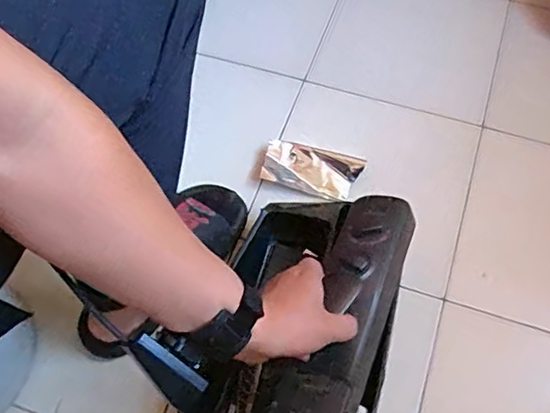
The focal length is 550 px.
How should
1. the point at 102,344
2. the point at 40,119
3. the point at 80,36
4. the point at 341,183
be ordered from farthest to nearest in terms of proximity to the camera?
the point at 341,183, the point at 102,344, the point at 80,36, the point at 40,119

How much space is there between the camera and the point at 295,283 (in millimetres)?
494

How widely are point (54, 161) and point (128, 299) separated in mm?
124

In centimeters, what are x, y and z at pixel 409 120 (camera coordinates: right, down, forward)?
(22.0, -14.0, 87.7)

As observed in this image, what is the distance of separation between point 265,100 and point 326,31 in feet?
0.75

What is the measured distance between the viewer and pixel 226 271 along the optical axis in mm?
423

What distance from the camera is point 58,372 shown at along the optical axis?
2.330 ft

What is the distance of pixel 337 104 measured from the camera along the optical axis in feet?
3.02

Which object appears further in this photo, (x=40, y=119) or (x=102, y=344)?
(x=102, y=344)

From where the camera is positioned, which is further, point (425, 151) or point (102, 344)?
point (425, 151)

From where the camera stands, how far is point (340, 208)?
71.3 cm

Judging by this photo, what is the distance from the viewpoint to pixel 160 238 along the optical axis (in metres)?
0.38

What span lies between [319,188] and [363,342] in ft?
1.05

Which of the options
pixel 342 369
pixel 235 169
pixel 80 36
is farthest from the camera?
pixel 235 169

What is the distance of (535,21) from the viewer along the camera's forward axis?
0.97 metres

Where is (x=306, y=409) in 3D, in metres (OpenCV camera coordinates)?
(0.030, 0.187, 0.505)

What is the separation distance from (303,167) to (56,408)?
1.495ft

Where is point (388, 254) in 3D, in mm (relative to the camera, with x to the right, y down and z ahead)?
(124, 52, 588)

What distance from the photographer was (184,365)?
1.400 feet

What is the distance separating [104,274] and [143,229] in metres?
0.04

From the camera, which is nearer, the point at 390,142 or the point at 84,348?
the point at 84,348

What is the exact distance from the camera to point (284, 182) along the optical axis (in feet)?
2.62

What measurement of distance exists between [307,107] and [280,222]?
256 millimetres
